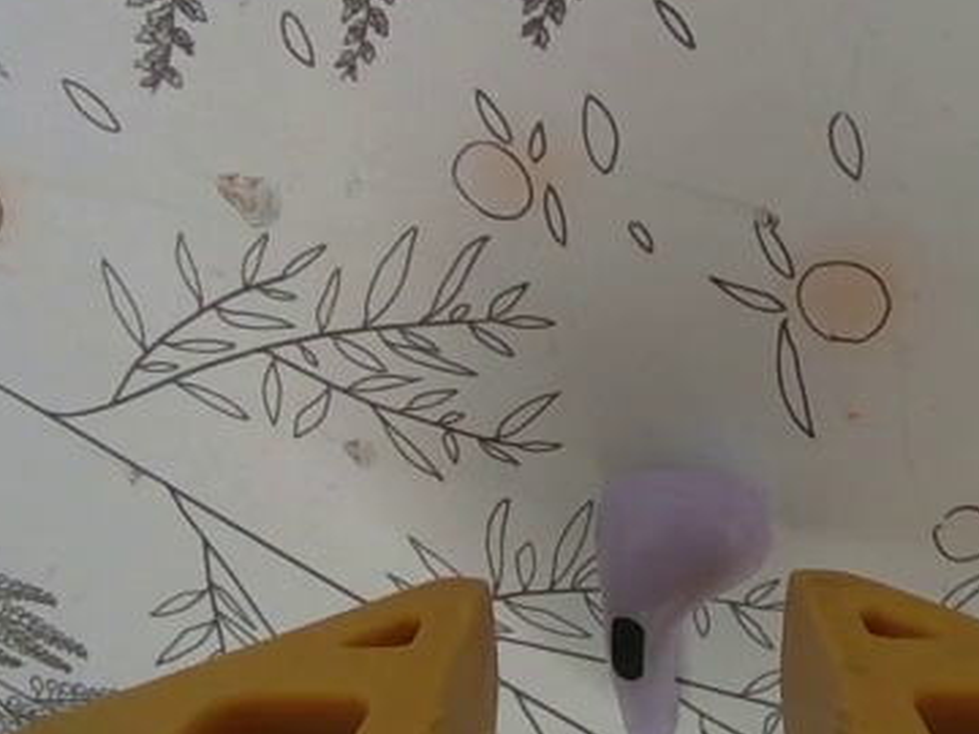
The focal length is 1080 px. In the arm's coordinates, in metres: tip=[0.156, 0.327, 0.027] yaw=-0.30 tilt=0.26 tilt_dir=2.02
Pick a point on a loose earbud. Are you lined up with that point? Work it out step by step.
Loose earbud: at (683, 542)
Going straight down, the gripper lands at: (658, 565)
Offset right in the picture ≈ 0.001 m
Offset up in the picture ≈ 0.003 m
Picture right, in the arm's axes = (cos(yaw), sin(yaw)) = (cos(-0.30), sin(-0.30)) = (0.955, -0.296)
Picture up, in the arm's axes = (-sin(yaw), cos(yaw)) = (0.296, 0.955)
Move = offset right · picture right + offset up · picture up = 0.001 · (0.955, -0.296) + 0.003 · (0.296, 0.955) = (0.002, 0.003) m
Goal = tip + move = (0.156, 0.327) + (0.002, 0.003) = (0.158, 0.330) m
Length of the move = √(0.002² + 0.003²) = 0.004 m
Lined up (within 0.02 m)? 0.004 < 0.02, so yes
